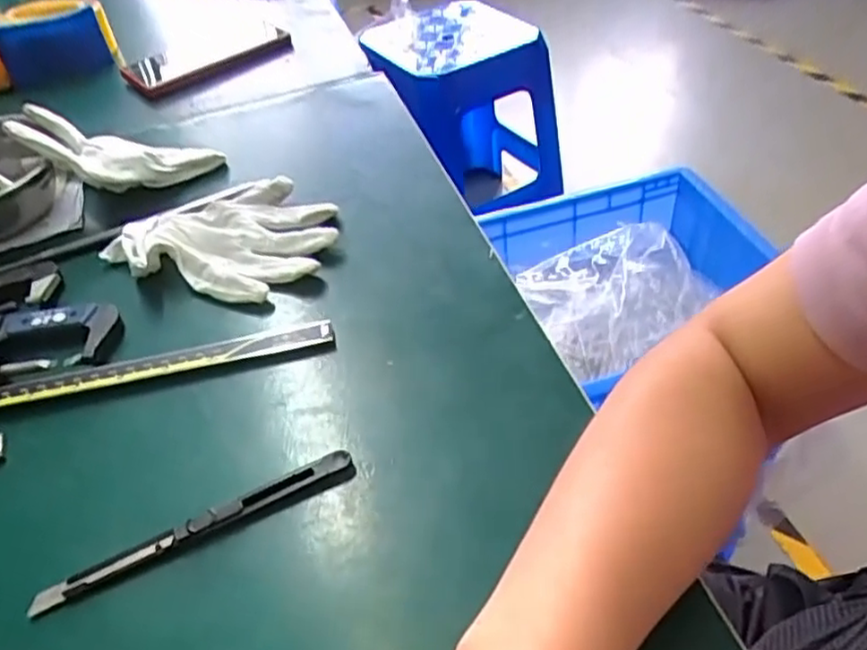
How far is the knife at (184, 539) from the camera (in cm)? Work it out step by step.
Edge pixels: (30, 604), (353, 459)
True size across the view: about 16.4 cm
Size in the image = sqrt((353 - 30)^2 + (604 - 459)^2) = 354 px
Focal length: about 700 px
Depth = focal length * true size / size in the image = 700 * 16.4 / 354 = 32.4 cm
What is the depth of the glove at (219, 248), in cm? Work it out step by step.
Edge pixels: (133, 276), (338, 207)
True size across the view: about 14.7 cm
Size in the image = sqrt((338 - 133)^2 + (276 - 207)^2) = 216 px
Depth = focal length * true size / size in the image = 700 * 14.7 / 216 = 47.6 cm
